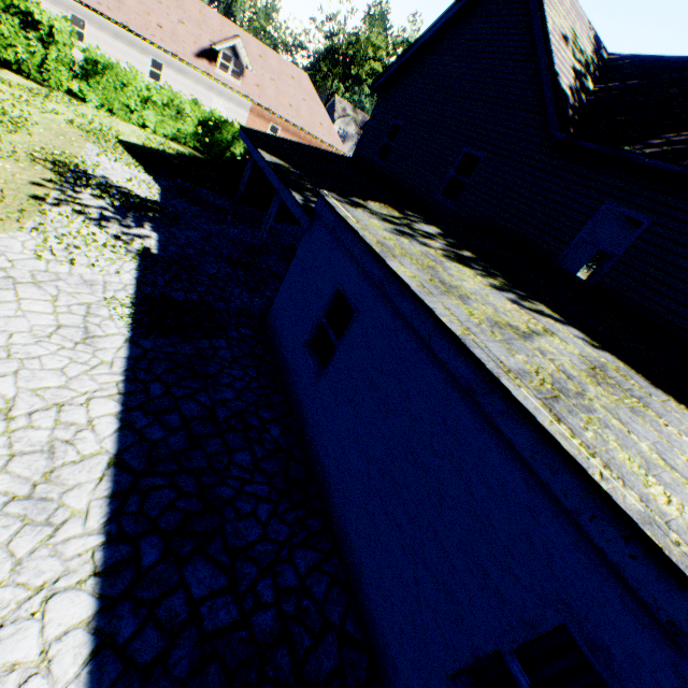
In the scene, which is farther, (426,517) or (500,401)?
(426,517)

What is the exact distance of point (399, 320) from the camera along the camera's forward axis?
15.2 feet

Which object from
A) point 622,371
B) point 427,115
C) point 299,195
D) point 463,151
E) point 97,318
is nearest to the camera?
point 622,371

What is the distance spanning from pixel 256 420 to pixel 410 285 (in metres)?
3.60

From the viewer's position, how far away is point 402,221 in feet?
23.0

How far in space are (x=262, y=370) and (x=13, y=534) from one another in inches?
171

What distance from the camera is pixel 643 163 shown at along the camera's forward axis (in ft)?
21.4

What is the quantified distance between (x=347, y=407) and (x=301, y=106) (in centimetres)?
3775

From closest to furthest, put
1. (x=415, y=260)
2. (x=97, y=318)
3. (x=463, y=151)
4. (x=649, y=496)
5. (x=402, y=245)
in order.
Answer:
(x=649, y=496)
(x=415, y=260)
(x=402, y=245)
(x=97, y=318)
(x=463, y=151)

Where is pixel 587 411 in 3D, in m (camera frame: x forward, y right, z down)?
(3.20, 2.26, 0.62)

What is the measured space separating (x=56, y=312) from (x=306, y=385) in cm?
444

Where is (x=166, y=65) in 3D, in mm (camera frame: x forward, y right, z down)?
(27359, -14150, -22187)

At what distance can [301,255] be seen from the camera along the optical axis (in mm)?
7531

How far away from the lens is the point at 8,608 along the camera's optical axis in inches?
119

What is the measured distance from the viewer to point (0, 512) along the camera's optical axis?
11.5ft

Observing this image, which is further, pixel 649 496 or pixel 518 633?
pixel 518 633

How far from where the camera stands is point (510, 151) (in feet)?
31.0

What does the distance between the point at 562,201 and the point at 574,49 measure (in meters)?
5.45

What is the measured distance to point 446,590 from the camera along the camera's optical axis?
344cm

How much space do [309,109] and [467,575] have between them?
40.6 meters

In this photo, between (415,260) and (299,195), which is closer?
(415,260)

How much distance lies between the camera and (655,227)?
6570 millimetres

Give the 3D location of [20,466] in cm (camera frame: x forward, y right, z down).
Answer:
(389, -365, 138)
